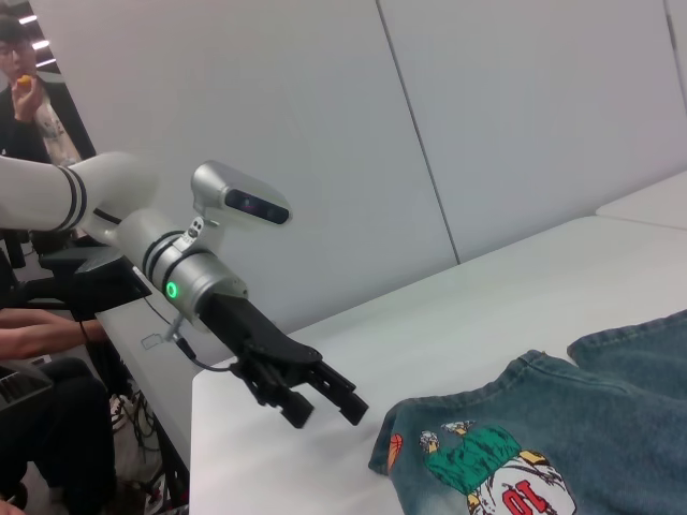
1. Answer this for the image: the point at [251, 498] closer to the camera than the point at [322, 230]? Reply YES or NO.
YES
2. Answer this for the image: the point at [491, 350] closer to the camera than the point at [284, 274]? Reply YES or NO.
YES
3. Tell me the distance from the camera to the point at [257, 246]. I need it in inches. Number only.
33.9
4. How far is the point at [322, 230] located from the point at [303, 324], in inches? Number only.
5.3
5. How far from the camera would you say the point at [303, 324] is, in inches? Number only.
35.4
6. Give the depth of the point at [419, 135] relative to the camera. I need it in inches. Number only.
34.3
